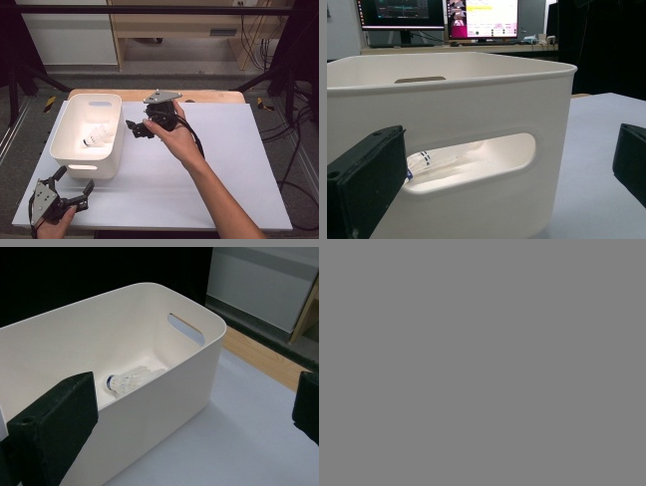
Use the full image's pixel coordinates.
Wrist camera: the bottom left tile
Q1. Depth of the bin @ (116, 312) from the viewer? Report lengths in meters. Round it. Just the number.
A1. 0.35

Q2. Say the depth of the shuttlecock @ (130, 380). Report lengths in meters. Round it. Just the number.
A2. 0.34

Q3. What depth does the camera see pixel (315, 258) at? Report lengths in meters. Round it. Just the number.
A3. 1.06

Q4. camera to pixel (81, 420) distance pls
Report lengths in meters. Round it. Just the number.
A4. 0.08

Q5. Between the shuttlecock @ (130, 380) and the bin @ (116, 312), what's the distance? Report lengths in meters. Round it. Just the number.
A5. 0.11

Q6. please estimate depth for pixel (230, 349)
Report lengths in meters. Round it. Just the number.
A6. 0.47

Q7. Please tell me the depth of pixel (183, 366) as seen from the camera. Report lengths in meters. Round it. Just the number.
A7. 0.21

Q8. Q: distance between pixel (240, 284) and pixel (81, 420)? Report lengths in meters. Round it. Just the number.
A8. 1.61

